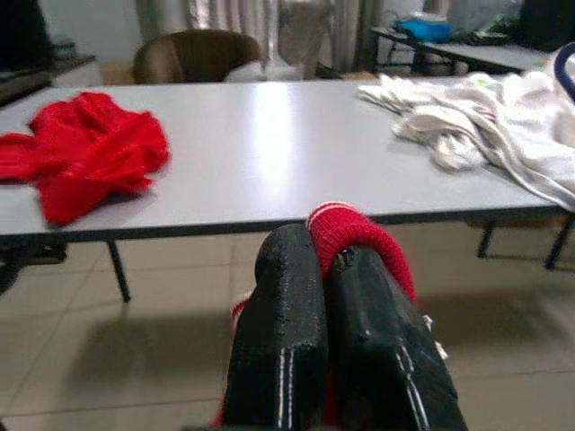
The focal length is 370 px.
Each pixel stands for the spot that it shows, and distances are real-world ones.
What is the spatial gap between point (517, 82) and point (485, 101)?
69 millimetres

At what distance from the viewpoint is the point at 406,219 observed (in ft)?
1.308

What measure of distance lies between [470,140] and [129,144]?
46.4 centimetres

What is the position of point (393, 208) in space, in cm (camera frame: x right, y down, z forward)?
(11.5, -0.8, 40.6)

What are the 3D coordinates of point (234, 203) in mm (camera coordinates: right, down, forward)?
(-63, -14, 423)

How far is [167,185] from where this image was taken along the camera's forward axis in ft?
1.521

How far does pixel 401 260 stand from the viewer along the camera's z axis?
0.081m

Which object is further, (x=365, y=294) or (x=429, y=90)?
(x=429, y=90)

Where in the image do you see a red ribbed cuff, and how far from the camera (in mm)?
(354, 234), 79 mm

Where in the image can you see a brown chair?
(194, 57)

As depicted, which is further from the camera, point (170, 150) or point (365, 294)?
point (170, 150)

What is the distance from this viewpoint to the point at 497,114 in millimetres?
514

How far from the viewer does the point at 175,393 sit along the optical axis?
94.1 centimetres

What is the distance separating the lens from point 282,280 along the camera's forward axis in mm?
67

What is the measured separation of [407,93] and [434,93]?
0.053 m

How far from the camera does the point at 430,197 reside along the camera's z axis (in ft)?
1.402

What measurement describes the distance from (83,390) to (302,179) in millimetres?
894

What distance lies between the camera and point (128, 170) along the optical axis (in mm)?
433

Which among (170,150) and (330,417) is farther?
(170,150)
